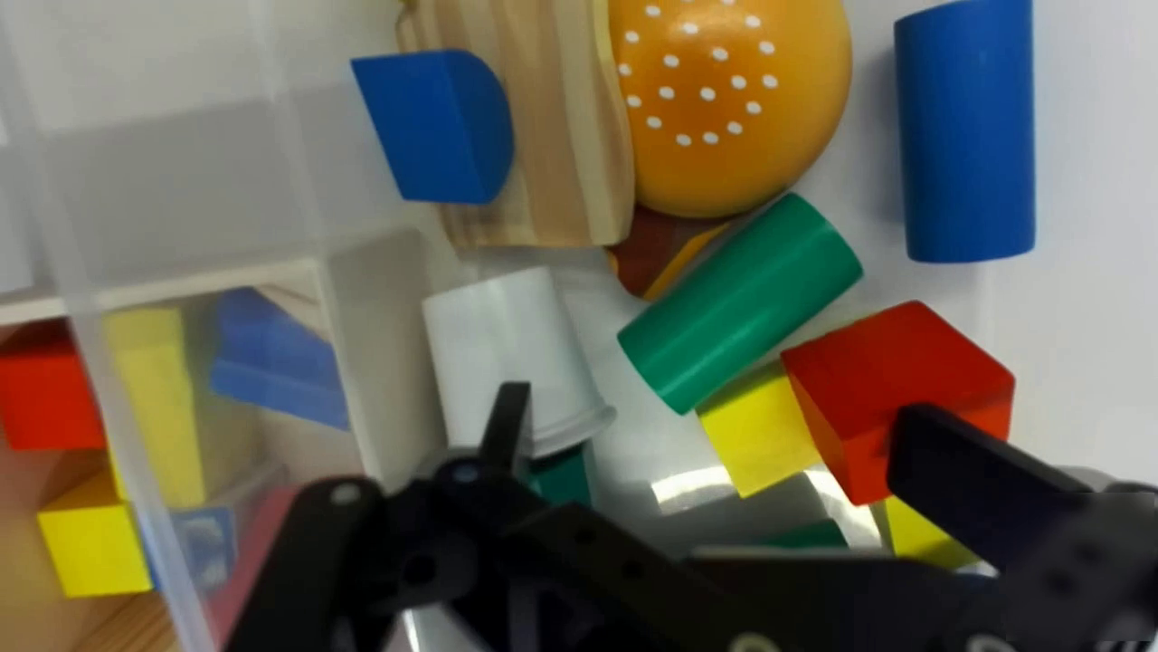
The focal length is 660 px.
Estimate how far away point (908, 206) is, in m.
0.174
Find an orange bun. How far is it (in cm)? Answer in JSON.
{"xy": [734, 64], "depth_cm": 14.9}
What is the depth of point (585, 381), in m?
0.178
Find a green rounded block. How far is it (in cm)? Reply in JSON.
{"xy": [785, 265], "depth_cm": 16.1}
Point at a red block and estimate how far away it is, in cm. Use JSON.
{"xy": [898, 360], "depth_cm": 16.3}
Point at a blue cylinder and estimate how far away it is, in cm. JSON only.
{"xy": [966, 39], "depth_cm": 15.2}
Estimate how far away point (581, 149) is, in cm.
16.0
